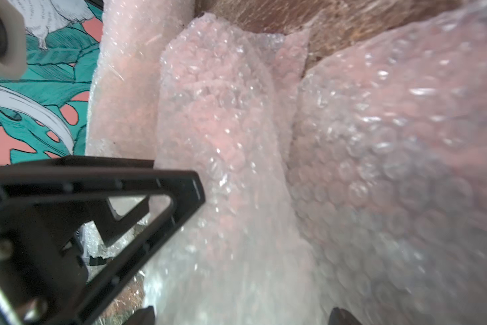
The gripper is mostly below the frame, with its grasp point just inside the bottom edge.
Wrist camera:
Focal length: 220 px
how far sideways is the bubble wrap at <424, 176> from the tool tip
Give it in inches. Right by 3.1 in
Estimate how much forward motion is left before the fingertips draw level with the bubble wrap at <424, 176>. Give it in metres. Around 0.026 m
